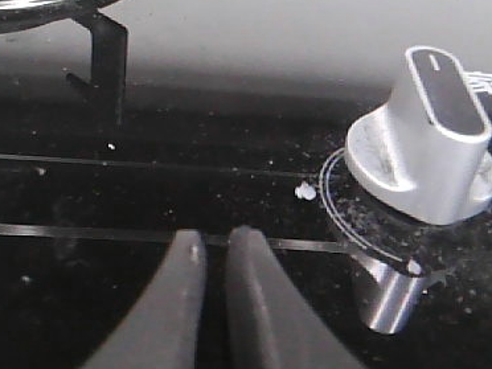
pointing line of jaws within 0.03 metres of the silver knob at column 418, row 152 no
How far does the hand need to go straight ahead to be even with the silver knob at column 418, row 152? 5.6 centimetres
